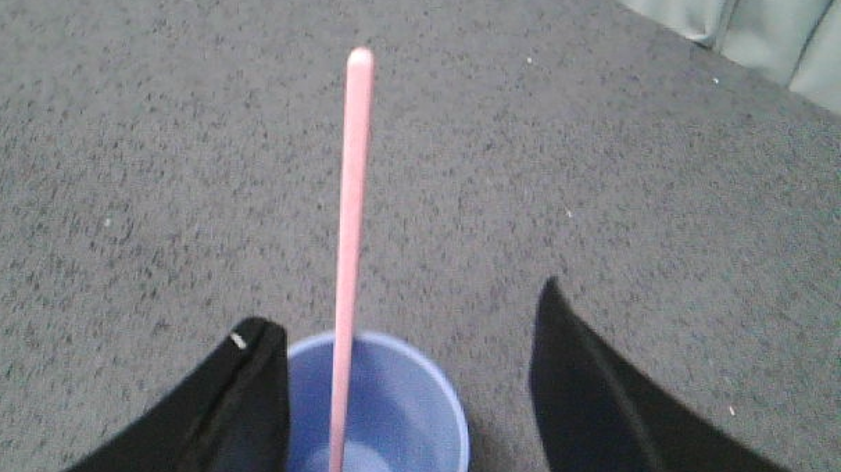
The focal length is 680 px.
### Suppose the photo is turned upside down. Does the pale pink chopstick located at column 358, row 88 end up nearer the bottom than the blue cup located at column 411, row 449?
yes

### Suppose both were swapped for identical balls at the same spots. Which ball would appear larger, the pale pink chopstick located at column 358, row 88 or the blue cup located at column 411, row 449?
the pale pink chopstick

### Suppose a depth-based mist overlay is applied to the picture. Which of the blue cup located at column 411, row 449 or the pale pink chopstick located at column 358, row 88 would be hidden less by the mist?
the pale pink chopstick

